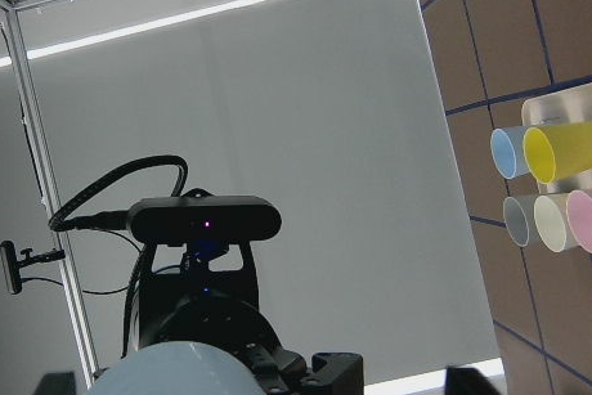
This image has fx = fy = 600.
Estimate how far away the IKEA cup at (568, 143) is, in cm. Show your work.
True span ≈ 6.5 cm
Endpoints: (562, 124), (577, 173)
Apparent span = √((577 - 562)² + (173 - 124)²) = 51 px
Depth = focal length · true span / apparent span = 600 · 6.5 / 51 = 76.5 cm
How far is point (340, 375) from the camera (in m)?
0.268
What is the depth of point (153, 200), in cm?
35.6
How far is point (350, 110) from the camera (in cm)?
250.1
